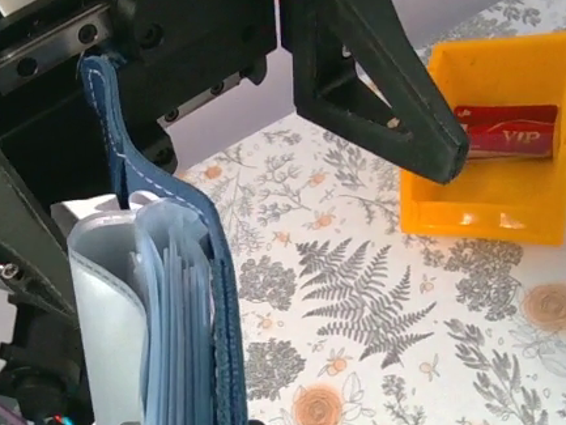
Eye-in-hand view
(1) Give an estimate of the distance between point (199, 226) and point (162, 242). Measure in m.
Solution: I get 0.007 meters.
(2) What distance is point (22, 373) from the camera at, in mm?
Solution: That's 396 millimeters.
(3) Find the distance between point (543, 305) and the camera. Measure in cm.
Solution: Point (543, 305) sits about 46.0 centimeters away.
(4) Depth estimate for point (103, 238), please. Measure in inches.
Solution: Close to 3.7 inches.
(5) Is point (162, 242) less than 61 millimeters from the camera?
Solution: No
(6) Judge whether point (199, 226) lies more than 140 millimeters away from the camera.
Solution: No
